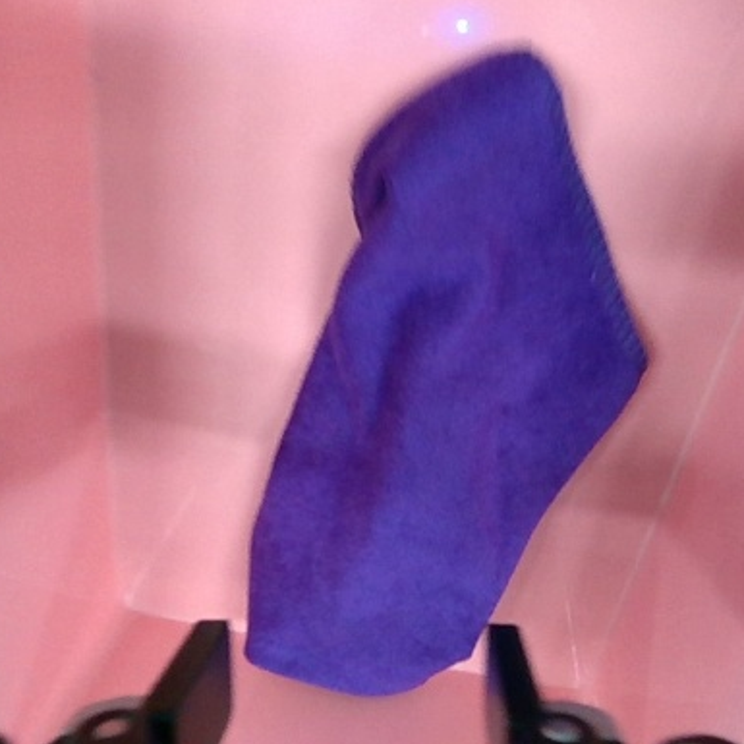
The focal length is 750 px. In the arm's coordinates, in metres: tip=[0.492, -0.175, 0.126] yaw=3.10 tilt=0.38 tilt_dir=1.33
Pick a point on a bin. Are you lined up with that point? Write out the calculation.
Bin: pixel (80, 136)
Spot straight below the gripper: (400, 433)
Error right in the image ≈ -0.100 m
Error up in the image ≈ 0.091 m
Image right, in the arm's axes = (cos(yaw), sin(yaw)) = (cos(3.10), sin(3.10)) = (-0.999, 0.042)
Image up, in the arm's axes = (-sin(yaw), cos(yaw)) = (-0.042, -0.999)
Move = error right × image right + error up × image up = -0.100 × (-0.999, 0.042) + 0.091 × (-0.042, -0.999) = (0.096, -0.095) m
Target = tip + move = (0.492, -0.175) + (0.096, -0.095) = (0.588, -0.270) m
Length of the move = √(0.096² + (-0.095)²) = 0.135 m
Lined up (within 0.02 m)? 0.135 ≥ 0.02, so no
